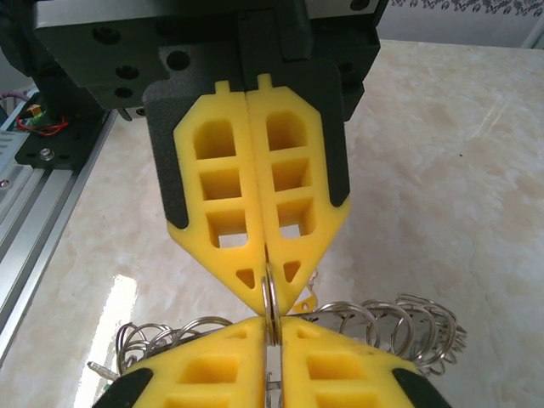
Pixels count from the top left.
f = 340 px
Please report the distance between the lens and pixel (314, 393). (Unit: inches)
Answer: approximately 2.3 in
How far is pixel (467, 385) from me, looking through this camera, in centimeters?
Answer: approximately 25.2 cm
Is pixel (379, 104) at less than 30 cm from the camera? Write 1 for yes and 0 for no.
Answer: 0
